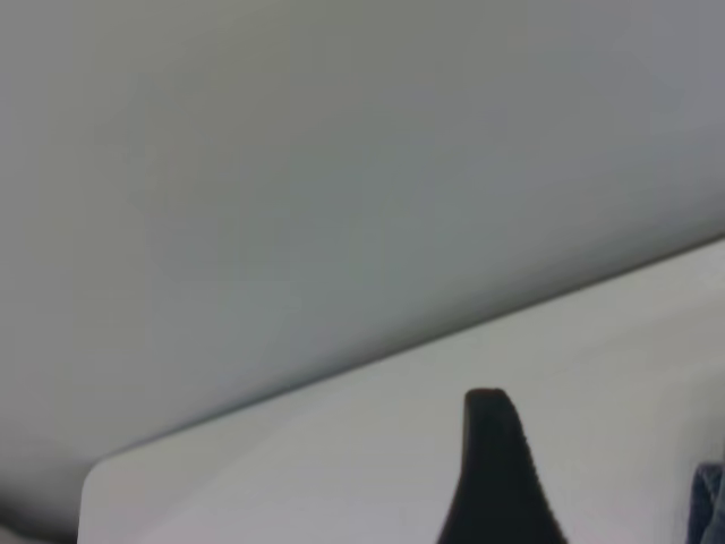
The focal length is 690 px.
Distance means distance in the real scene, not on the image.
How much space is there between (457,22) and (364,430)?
332 mm

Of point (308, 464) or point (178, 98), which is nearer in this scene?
point (178, 98)

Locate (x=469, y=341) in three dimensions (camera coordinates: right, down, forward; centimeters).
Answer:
(8.3, 5.2, 58.4)

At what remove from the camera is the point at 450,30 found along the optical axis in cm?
39.5

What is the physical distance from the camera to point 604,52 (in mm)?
429

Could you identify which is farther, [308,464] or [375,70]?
[308,464]

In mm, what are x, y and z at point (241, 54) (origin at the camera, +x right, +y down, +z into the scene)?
(-71, -123, 382)

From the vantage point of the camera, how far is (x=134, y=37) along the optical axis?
14.34 inches

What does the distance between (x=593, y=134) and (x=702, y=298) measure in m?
0.151

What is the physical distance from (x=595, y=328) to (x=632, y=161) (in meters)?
0.128

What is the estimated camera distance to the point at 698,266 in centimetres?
53.2

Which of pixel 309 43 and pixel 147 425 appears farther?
pixel 147 425

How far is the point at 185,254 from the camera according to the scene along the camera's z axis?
1.598ft

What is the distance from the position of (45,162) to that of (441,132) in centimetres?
24.0

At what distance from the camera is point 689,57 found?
1.460 ft

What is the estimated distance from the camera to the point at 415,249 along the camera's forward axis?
0.531 metres

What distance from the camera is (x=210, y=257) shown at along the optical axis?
494 mm

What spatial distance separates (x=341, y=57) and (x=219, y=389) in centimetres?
34.0

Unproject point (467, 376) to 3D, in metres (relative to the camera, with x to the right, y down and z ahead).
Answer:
(0.078, 0.079, 0.564)

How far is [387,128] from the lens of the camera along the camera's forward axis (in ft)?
1.437

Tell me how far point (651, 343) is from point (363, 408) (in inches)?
9.27
